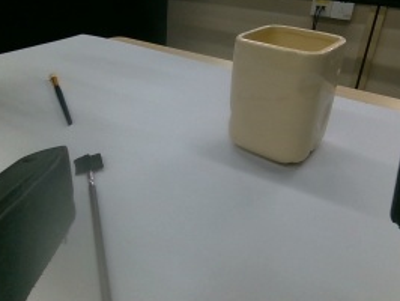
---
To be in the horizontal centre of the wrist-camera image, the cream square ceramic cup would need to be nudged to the left.
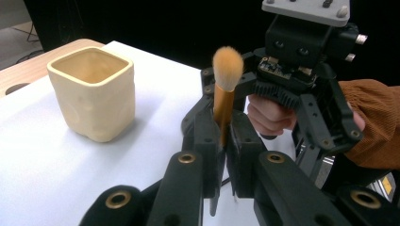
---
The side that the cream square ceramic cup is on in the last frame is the left.
